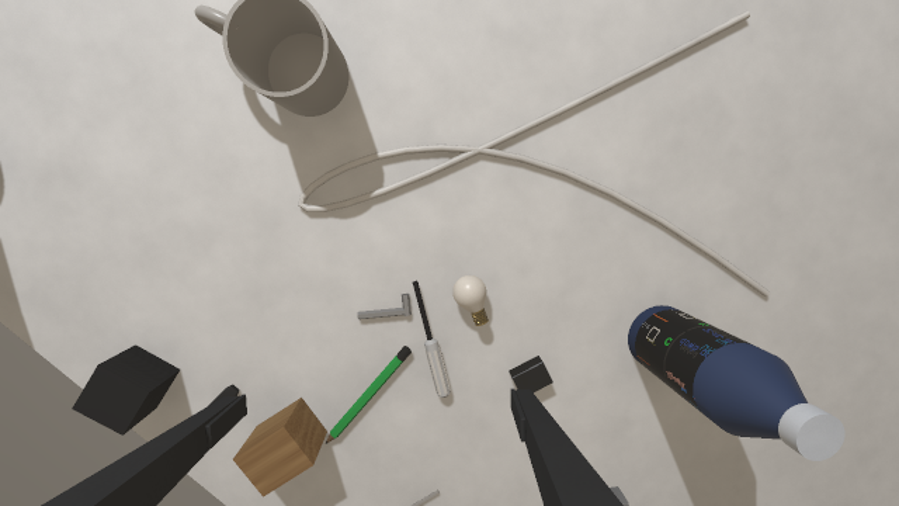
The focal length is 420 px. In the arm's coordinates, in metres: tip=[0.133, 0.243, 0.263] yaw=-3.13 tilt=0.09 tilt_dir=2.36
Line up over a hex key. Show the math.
Hex key: at (388, 312)
Spot straight below the gripper: (408, 268)
Offset right in the picture ≈ -0.019 m
Offset up in the picture ≈ -0.041 m
Picture right, in the arm's axes = (cos(yaw), sin(yaw)) = (cos(-3.13), sin(-3.13)) = (-1.000, -0.012)
Picture up, in the arm's axes = (-sin(yaw), cos(yaw)) = (0.012, -1.000)
Move = offset right × picture right + offset up × picture up = -0.019 × (-1.000, -0.012) + (-0.041) × (0.012, -1.000) = (0.019, 0.041) m
Target = tip + move = (0.133, 0.243) + (0.019, 0.041) = (0.152, 0.284) m
Length of the move = √(0.019² + 0.041²) = 0.045 m
Lined up before moving (within 0.02 m)? 0.045 ≥ 0.02, so no
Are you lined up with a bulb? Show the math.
Bulb: at (471, 297)
Spot straight below the gripper: (408, 268)
Offset right in the picture ≈ 0.057 m
Offset up in the picture ≈ -0.023 m
Picture right, in the arm's axes = (cos(yaw), sin(yaw)) = (cos(-3.13), sin(-3.13)) = (-1.000, -0.012)
Picture up, in the arm's axes = (-sin(yaw), cos(yaw)) = (0.012, -1.000)
Move = offset right × picture right + offset up × picture up = 0.057 × (-1.000, -0.012) + (-0.023) × (0.012, -1.000) = (-0.057, 0.022) m
Target = tip + move = (0.133, 0.243) + (-0.057, 0.022) = (0.076, 0.265) m
Length of the move = √((-0.057)² + 0.022²) = 0.061 m
Lined up (within 0.02 m)? 0.061 ≥ 0.02, so no
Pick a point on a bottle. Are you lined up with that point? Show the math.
Bottle: at (732, 381)
Spot straight below the gripper: (408, 268)
Offset right in the picture ≈ 0.225 m
Offset up in the picture ≈ -0.065 m
Picture right, in the arm's axes = (cos(yaw), sin(yaw)) = (cos(-3.13), sin(-3.13)) = (-1.000, -0.012)
Picture up, in the arm's axes = (-sin(yaw), cos(yaw)) = (0.012, -1.000)
Move = offset right × picture right + offset up × picture up = 0.225 × (-1.000, -0.012) + (-0.065) × (0.012, -1.000) = (-0.226, 0.062) m
Target = tip + move = (0.133, 0.243) + (-0.226, 0.062) = (-0.093, 0.305) m
Length of the move = √((-0.226)² + 0.062²) = 0.234 m
Lined up (within 0.02 m)? 0.234 ≥ 0.02, so no
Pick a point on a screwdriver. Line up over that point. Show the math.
Screwdriver: at (433, 352)
Spot straight below the gripper: (408, 268)
Offset right in the picture ≈ 0.021 m
Offset up in the picture ≈ -0.079 m
Picture right, in the arm's axes = (cos(yaw), sin(yaw)) = (cos(-3.13), sin(-3.13)) = (-1.000, -0.012)
Picture up, in the arm's axes = (-sin(yaw), cos(yaw)) = (0.012, -1.000)
Move = offset right × picture right + offset up × picture up = 0.021 × (-1.000, -0.012) + (-0.079) × (0.012, -1.000) = (-0.022, 0.079) m
Target = tip + move = (0.133, 0.243) + (-0.022, 0.079) = (0.111, 0.322) m
Length of the move = √((-0.022)² + 0.079²) = 0.082 m
Lined up before moving (within 0.02 m)? 0.082 ≥ 0.02, so no
